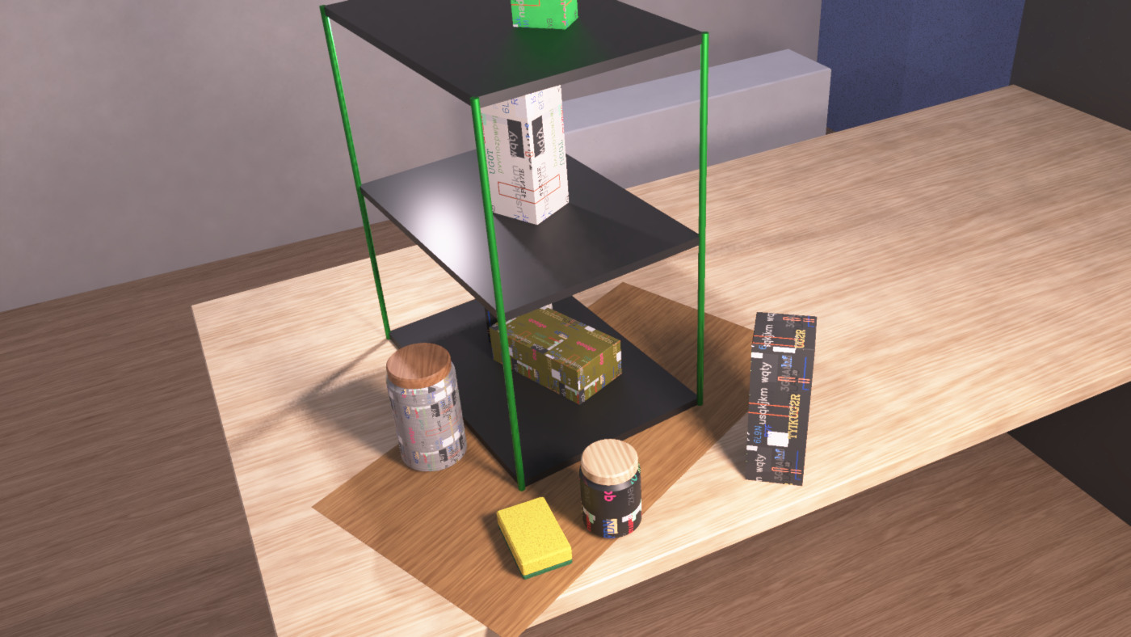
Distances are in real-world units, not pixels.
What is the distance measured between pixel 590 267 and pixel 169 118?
2507mm

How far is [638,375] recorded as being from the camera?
1362 mm

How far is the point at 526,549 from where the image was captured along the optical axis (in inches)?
42.93

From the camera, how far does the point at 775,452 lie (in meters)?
1.16

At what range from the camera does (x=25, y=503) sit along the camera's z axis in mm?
2508

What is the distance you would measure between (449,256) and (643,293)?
460mm

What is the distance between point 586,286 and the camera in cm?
111.4

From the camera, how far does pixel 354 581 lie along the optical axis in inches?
43.38

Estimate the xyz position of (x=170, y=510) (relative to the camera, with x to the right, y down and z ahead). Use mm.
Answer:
(-976, 475, 2451)

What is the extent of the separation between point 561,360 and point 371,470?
0.919ft

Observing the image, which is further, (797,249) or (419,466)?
(797,249)

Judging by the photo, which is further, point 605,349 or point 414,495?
point 605,349

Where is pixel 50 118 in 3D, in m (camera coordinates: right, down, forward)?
(-1.590, -0.617, 3.060)

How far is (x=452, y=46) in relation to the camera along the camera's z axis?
3.475ft

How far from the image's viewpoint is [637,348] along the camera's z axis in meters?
1.42

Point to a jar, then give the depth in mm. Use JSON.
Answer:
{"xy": [426, 407], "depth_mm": 1179}

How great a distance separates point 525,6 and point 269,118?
2.45m

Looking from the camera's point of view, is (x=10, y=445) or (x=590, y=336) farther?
(x=10, y=445)
